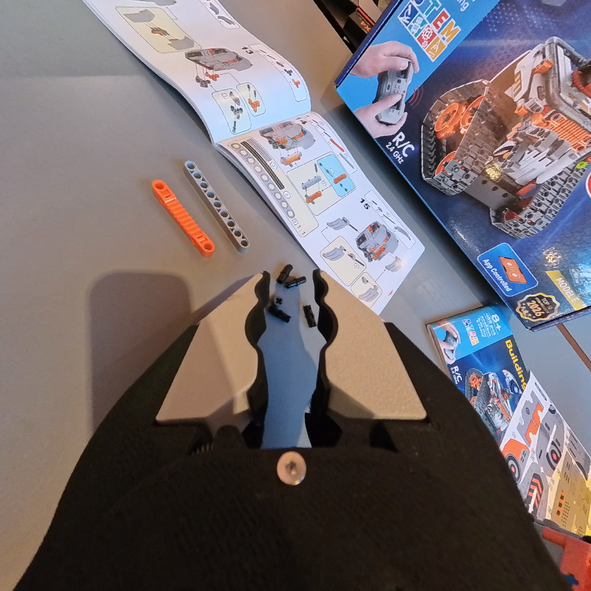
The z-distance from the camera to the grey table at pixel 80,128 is 0.152 m.
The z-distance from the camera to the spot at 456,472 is 0.053 m.
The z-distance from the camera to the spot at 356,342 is 0.086 m.
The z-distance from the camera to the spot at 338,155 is 0.241 m.
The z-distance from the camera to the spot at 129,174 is 0.156 m.
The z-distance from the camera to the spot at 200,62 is 0.198 m.
